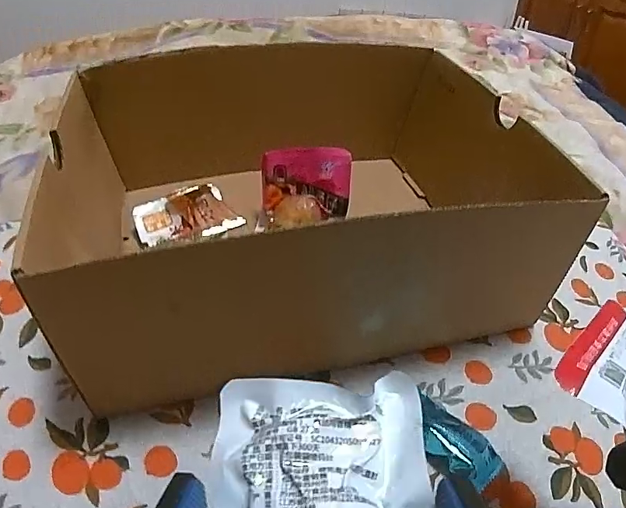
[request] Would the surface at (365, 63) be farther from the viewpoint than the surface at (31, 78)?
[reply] No.
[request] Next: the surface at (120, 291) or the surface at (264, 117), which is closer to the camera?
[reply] Closer: the surface at (120, 291)
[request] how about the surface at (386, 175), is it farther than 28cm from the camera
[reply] Yes.
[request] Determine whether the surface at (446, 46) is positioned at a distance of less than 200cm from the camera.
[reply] Yes.
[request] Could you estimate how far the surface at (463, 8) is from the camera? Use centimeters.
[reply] 172.4cm from the camera.
